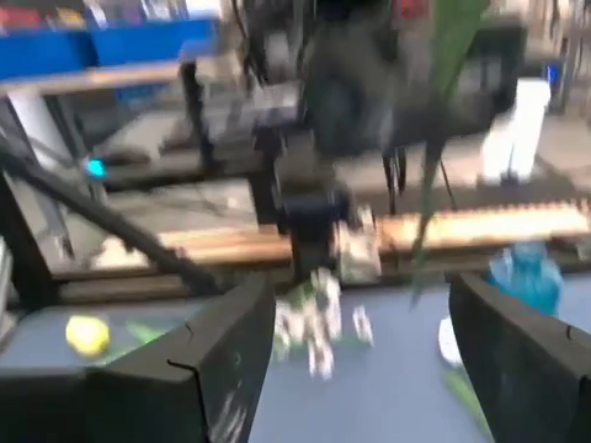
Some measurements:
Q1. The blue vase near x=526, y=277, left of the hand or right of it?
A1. right

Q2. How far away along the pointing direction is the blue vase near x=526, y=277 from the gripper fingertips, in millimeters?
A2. 214 millimeters

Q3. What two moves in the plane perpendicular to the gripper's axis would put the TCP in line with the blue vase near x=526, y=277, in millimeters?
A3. right by 164 millimeters, down by 112 millimeters

